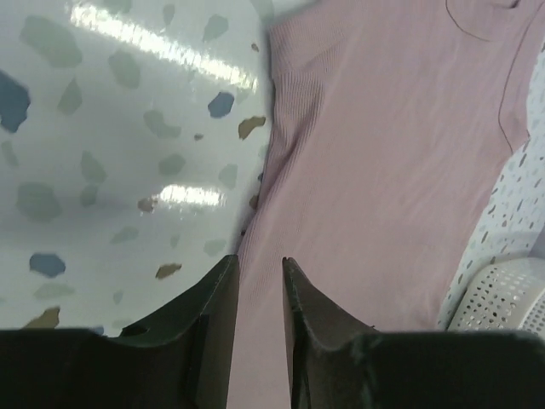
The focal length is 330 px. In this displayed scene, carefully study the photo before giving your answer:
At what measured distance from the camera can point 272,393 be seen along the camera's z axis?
310 mm

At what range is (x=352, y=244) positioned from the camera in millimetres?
293

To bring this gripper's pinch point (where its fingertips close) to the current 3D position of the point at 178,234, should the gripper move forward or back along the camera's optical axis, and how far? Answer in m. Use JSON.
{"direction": "forward", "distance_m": 0.041}

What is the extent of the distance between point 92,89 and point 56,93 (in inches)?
0.52

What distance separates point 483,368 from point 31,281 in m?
0.183

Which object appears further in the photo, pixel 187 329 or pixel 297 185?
pixel 297 185

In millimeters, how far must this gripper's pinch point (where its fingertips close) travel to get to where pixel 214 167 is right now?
66

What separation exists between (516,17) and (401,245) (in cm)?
24.1

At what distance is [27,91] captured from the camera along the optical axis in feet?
0.417

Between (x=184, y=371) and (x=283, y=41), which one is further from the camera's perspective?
(x=283, y=41)

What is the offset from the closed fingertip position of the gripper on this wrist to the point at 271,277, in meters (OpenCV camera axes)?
(0.003, 0.028, 0.100)

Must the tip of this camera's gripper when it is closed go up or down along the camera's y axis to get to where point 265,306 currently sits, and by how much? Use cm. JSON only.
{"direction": "down", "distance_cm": 5.2}

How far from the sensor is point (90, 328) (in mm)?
179

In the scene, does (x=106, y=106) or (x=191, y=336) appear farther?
(x=106, y=106)

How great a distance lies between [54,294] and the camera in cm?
16.1

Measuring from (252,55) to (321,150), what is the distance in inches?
3.18

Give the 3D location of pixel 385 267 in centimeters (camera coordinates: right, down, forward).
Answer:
(11.2, 6.3, 34.5)

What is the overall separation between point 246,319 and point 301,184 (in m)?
0.110

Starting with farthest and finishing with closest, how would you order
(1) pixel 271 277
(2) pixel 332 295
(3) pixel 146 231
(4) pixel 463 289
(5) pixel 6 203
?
(4) pixel 463 289 > (2) pixel 332 295 > (1) pixel 271 277 > (3) pixel 146 231 > (5) pixel 6 203

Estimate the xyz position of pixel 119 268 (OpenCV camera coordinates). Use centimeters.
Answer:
(-8.5, 3.3, 17.6)

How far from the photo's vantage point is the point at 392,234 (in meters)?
0.327

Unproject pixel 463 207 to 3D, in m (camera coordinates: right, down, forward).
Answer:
(0.225, 0.000, 0.400)

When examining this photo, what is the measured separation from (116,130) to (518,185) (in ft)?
1.799

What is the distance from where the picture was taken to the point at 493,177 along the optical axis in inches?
16.50

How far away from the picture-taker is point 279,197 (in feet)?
0.732

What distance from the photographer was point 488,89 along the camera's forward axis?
33.1cm

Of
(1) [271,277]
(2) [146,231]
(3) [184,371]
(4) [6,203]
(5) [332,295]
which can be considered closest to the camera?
(3) [184,371]
